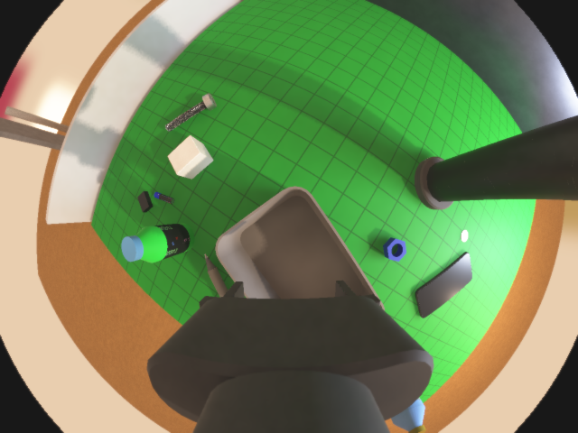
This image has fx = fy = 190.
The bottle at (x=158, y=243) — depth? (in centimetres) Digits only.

20.4

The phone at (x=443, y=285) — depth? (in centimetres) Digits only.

26.1

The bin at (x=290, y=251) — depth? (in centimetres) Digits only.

28.2

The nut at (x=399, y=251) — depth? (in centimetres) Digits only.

26.7

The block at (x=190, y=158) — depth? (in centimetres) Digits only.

24.4

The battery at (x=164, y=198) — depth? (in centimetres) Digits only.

28.5

